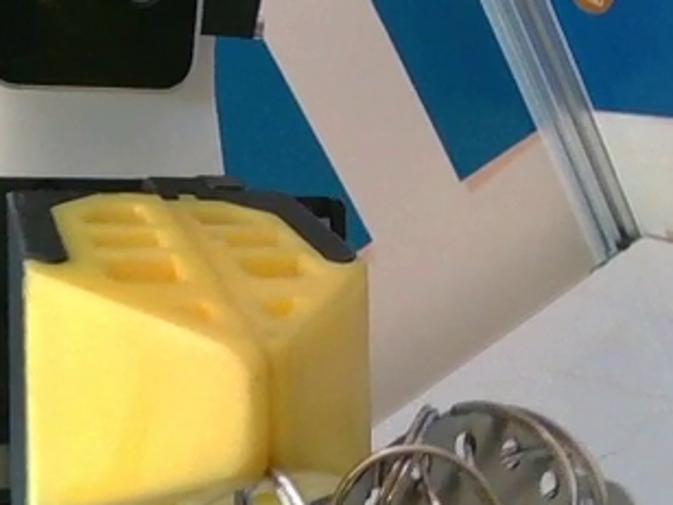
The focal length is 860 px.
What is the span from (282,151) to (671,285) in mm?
367

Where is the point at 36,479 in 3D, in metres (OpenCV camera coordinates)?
(-0.038, 0.028, 0.104)

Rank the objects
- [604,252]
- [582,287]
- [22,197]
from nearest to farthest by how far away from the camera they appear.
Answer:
[22,197], [582,287], [604,252]

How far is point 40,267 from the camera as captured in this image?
0.350ft

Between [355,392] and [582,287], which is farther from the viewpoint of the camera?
[582,287]

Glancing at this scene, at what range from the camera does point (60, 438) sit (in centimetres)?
10.2

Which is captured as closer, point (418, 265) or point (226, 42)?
point (226, 42)

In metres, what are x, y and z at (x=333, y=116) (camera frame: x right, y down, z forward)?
(-0.004, -0.127, 0.809)

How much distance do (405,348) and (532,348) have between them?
13.3cm

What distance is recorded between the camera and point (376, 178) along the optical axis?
0.838 meters

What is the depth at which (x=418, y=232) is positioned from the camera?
0.868 meters

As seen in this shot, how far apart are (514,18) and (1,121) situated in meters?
0.739

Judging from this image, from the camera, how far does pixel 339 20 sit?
2.598 ft

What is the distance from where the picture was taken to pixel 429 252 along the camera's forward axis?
87.7cm

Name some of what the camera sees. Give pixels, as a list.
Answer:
- keyring [470,473]

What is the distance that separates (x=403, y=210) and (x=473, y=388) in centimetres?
18.2

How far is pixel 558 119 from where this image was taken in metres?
0.880

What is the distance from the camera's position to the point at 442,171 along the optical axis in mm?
865
